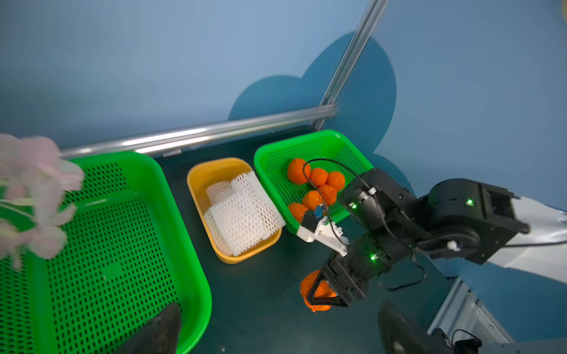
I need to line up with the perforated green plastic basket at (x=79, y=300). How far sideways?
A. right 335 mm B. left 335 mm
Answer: B
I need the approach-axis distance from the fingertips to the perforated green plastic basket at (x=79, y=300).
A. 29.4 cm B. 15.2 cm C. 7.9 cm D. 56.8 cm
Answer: B
